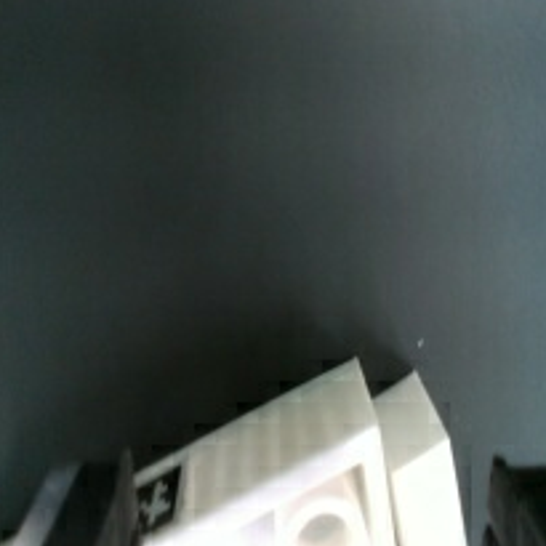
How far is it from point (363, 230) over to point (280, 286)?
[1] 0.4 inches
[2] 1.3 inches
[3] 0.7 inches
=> [2]
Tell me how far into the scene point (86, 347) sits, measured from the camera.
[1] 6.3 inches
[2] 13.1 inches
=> [1]
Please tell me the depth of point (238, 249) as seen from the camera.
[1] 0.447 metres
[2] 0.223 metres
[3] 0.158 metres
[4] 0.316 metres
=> [3]
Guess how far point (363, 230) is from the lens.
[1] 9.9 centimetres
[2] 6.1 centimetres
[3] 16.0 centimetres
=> [3]
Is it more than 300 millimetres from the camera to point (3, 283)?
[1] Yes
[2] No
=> [2]
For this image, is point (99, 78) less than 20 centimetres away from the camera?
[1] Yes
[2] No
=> [1]
